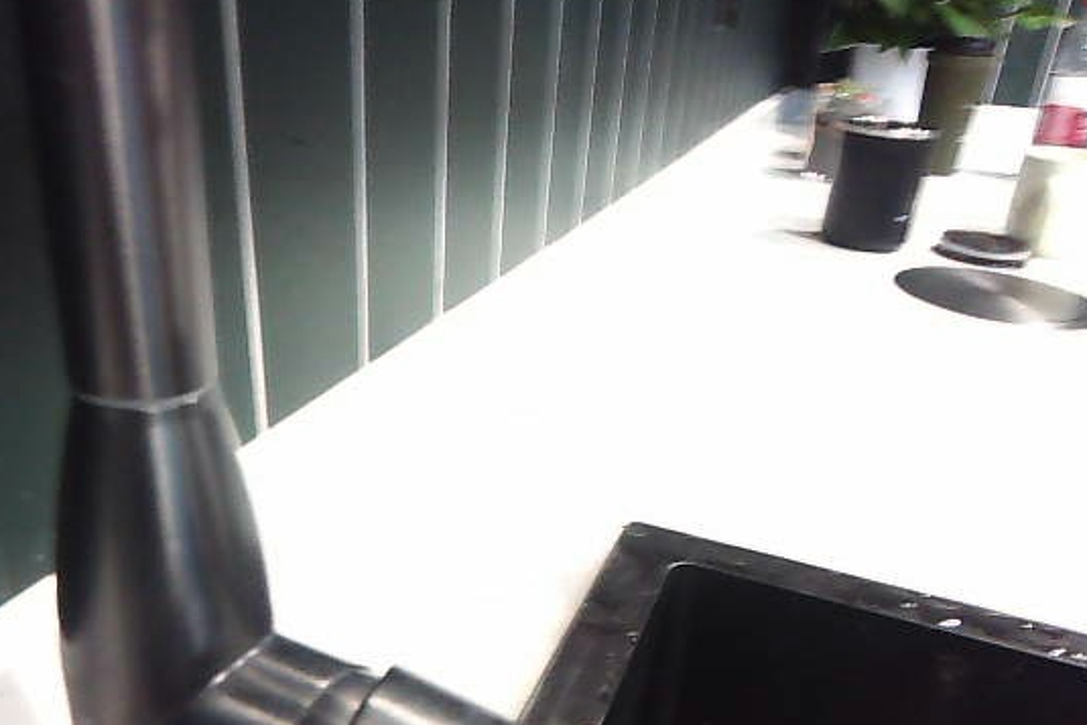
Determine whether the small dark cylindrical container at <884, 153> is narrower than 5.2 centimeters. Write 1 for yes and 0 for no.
0
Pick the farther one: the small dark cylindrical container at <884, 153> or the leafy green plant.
The leafy green plant.
